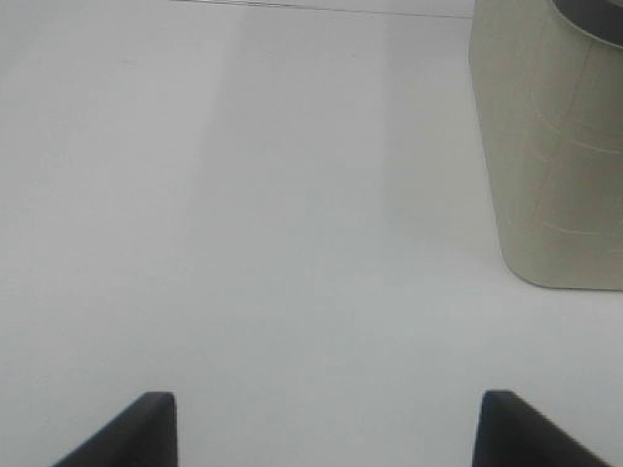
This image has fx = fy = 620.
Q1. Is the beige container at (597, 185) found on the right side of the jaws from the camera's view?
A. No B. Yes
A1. B

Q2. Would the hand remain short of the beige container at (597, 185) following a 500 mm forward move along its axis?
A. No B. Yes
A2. A

